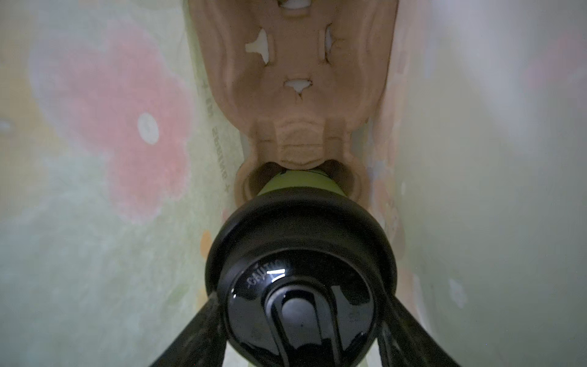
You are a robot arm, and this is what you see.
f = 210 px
Tell me: pixel (179, 350) or pixel (351, 116), which is nearer the camera? Pixel (179, 350)
I want to know how far the pulp tray seen at (295, 79) is from the camera. 15.2cm
Along the viewing direction, how far away is pixel (338, 61)? 13.9cm
Checking: how far is the pulp tray seen at (295, 79) from pixel (263, 115)? 3.8cm
I'd like the distance from the camera to pixel (237, 287). 7.8cm
What is the Euclidean distance between pixel (338, 61) and pixel (237, 287)? 13.8cm
If I'm looking through this camera, how far away is pixel (263, 115)? 13.9cm
